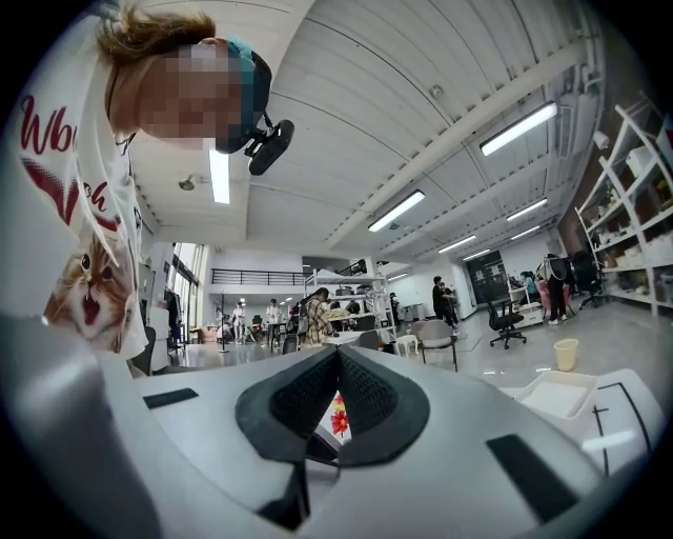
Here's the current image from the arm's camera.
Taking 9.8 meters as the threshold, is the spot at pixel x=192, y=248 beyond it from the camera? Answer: No.
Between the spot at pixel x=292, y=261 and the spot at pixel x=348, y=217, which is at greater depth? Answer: The spot at pixel x=292, y=261.
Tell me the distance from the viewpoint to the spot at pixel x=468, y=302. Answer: 4.86 meters.
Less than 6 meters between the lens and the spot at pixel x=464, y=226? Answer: Yes.
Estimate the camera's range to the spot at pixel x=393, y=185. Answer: 2.20 meters.
